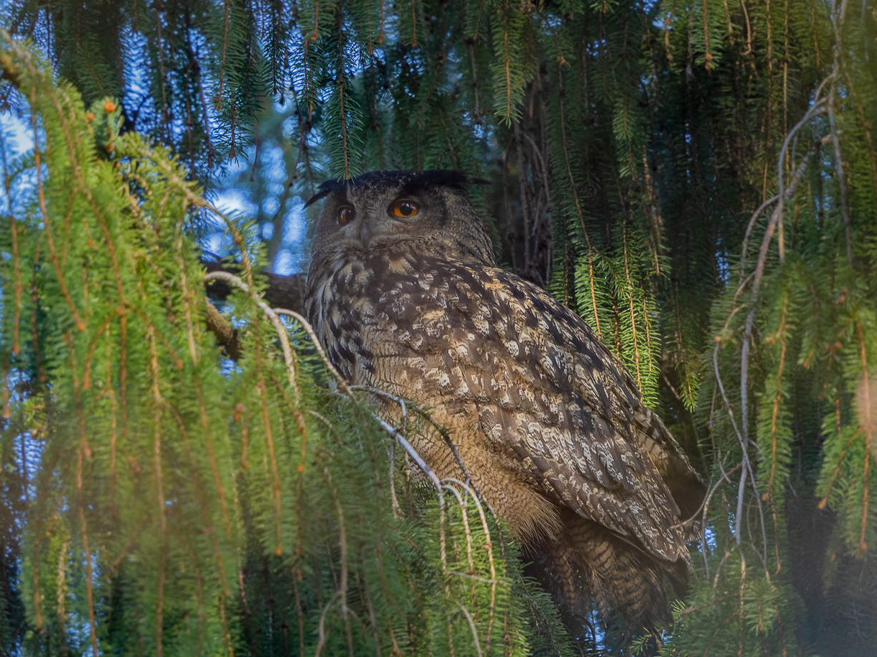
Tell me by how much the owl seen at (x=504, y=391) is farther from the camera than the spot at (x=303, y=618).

Just about 40.2 centimeters.

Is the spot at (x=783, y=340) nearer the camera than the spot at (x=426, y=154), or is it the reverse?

Closer: the spot at (x=783, y=340)

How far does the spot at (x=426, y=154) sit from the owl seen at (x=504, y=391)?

Straight line: 31.6 centimeters.

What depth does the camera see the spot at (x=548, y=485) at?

116.0 centimeters from the camera.

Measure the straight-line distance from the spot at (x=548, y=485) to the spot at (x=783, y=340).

Somewhere around 37.9 centimeters.

